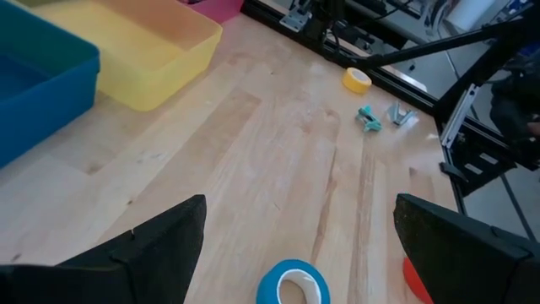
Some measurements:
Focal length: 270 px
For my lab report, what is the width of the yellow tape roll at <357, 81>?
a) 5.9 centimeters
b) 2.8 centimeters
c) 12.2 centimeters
a
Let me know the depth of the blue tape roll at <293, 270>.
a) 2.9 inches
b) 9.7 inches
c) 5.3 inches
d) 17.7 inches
b
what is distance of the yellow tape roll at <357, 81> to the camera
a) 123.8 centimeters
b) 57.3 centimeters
b
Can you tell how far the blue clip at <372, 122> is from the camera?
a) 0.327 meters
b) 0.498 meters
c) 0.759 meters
b
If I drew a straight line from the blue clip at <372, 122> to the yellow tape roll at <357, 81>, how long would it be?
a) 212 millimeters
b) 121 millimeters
b
